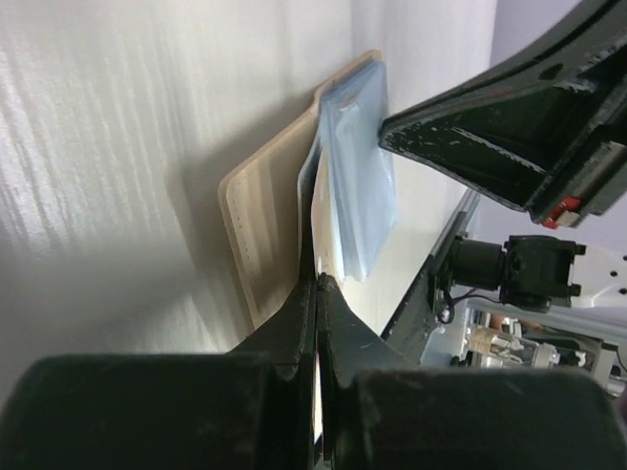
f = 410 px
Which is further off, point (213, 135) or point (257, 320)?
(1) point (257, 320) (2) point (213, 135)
(1) point (257, 320)
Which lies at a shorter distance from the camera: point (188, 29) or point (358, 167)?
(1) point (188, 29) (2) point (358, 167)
(1) point (188, 29)
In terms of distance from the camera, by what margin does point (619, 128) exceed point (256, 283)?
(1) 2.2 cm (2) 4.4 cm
(1) 2.2 cm
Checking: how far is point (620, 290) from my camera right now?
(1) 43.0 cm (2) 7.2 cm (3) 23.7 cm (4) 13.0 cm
(1) 43.0 cm
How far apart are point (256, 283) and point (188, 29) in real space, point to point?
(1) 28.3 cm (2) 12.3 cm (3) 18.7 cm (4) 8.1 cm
(4) 8.1 cm
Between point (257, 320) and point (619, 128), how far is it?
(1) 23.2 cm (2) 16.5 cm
(2) 16.5 cm
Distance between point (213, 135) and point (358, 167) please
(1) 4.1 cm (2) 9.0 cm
(2) 9.0 cm
